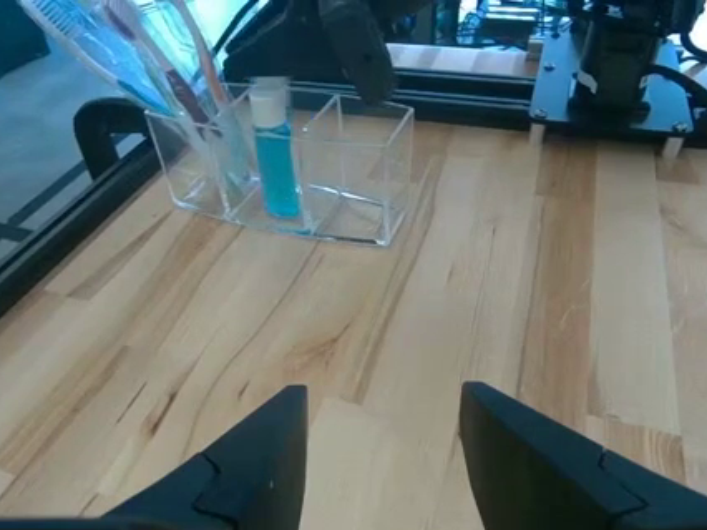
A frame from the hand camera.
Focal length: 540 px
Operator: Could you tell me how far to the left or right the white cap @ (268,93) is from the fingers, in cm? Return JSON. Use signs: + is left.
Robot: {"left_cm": 5.8}
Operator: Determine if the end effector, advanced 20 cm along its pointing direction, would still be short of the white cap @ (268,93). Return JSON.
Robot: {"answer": true}
